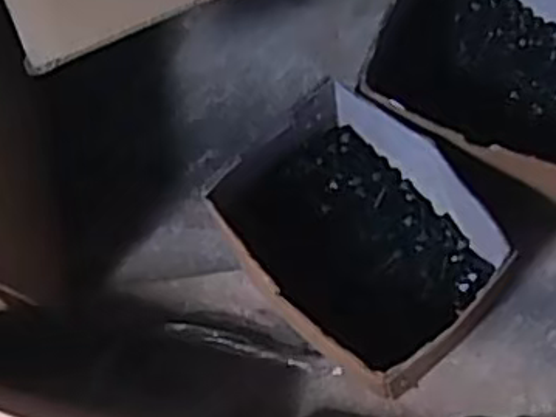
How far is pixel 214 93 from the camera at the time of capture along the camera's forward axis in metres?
0.775

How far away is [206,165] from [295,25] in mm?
151

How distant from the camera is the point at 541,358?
0.676 m

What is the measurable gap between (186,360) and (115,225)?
12.3cm

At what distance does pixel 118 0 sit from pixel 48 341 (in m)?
0.246

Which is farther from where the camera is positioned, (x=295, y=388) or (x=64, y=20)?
(x=295, y=388)

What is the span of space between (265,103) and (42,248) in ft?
0.709

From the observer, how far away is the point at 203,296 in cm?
71.8

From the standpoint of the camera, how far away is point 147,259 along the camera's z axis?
72.7 cm

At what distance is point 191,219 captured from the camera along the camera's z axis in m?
0.735

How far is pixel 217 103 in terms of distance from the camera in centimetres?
77.0

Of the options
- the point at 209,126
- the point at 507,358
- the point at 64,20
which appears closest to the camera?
the point at 64,20

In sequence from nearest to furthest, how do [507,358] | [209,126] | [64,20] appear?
[64,20], [507,358], [209,126]

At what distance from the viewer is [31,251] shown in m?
0.685

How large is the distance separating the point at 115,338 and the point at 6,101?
0.629 ft

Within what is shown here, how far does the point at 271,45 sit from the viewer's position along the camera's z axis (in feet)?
2.600

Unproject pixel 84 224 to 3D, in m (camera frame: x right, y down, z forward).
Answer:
(-0.149, 0.012, 0.719)

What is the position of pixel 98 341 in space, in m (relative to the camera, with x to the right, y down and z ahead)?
(-0.133, 0.099, 0.685)

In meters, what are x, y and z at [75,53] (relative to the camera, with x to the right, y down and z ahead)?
(-0.134, -0.103, 0.625)

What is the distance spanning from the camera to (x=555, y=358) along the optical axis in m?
0.674

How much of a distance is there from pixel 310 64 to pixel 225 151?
0.345 ft

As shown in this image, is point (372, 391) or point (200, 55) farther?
point (200, 55)
